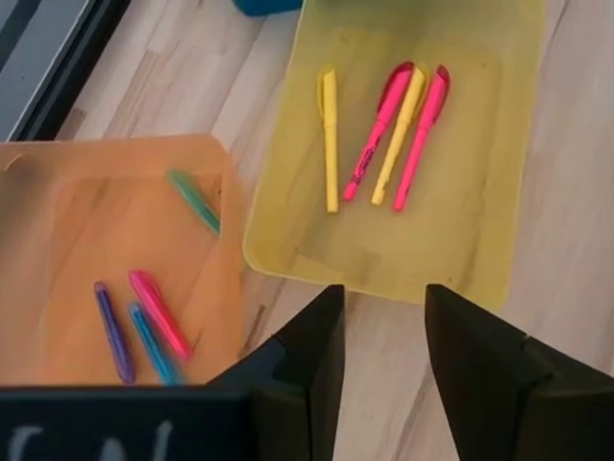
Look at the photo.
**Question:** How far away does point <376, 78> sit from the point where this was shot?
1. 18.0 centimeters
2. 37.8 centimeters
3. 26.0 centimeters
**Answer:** 2

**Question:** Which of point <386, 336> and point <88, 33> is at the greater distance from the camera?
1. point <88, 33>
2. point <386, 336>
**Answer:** 1

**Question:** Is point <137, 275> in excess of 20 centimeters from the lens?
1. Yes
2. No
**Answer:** 1

